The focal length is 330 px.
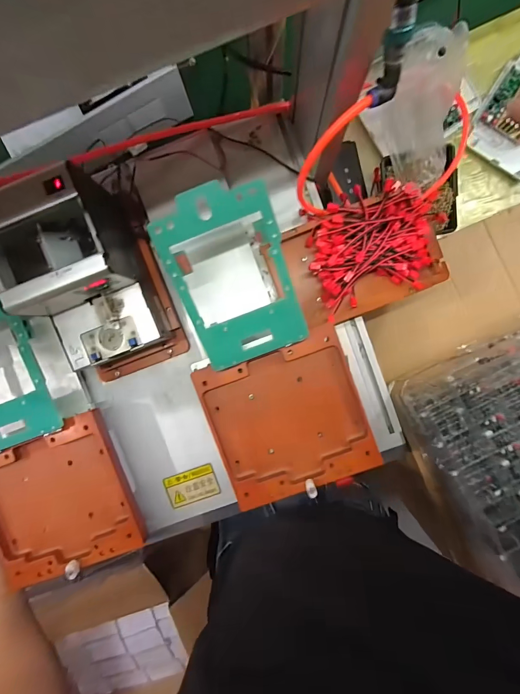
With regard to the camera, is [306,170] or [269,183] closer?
[306,170]

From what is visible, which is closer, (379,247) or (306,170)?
(306,170)

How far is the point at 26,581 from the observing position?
0.455m

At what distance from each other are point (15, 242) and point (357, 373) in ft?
1.591

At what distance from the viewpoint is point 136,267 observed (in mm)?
417

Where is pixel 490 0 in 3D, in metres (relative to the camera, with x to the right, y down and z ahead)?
(0.455, -0.685, 0.644)

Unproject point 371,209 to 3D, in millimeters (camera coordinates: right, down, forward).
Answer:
(150, -184, 437)

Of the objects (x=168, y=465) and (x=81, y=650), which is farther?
(x=81, y=650)

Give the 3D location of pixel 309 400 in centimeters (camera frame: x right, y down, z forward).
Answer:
(6.8, 7.2, 44.5)

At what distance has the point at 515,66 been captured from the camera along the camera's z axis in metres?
0.555

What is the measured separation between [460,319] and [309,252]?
31.7 centimetres

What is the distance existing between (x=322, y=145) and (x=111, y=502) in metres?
0.517

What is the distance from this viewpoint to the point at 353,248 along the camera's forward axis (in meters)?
0.432

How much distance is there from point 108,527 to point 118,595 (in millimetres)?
896

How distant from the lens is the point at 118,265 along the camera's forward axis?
1.204ft

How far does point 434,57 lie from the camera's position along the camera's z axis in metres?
0.433

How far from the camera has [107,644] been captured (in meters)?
1.190

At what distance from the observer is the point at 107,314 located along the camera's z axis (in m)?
0.398

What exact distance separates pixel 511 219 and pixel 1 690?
989mm

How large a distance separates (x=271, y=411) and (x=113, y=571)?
1.021 m

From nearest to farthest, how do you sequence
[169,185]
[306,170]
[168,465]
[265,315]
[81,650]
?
[306,170]
[265,315]
[169,185]
[168,465]
[81,650]

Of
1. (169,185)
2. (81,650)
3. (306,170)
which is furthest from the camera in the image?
(81,650)

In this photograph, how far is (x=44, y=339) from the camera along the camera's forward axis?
1.561 ft
